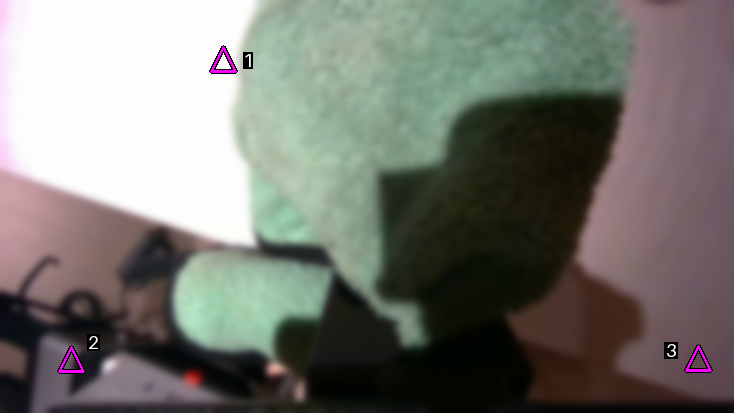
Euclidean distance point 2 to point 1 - 15.3 inches
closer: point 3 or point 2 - Point 3
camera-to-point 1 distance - 13.8 inches
